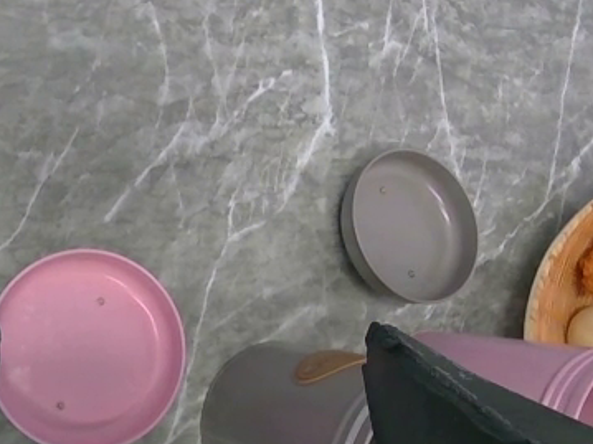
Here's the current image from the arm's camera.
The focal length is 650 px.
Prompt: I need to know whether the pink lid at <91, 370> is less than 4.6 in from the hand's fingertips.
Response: no

